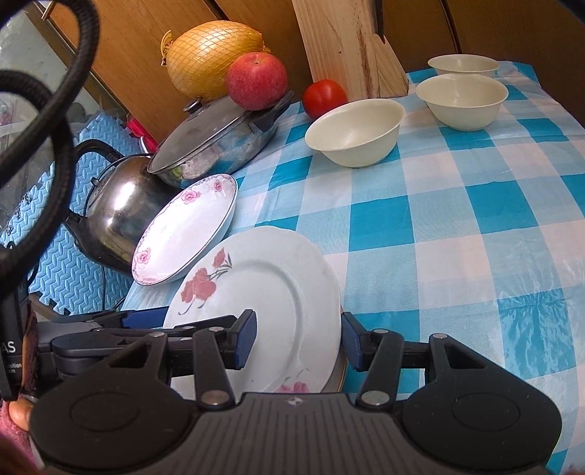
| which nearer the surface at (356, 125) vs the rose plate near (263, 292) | The rose plate near (263, 292). |
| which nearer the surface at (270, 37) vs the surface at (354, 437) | The surface at (354, 437). |
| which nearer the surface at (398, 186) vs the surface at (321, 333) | The surface at (321, 333). |
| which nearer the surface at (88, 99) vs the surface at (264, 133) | The surface at (264, 133). |
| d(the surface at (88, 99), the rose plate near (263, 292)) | 1.07 meters. |
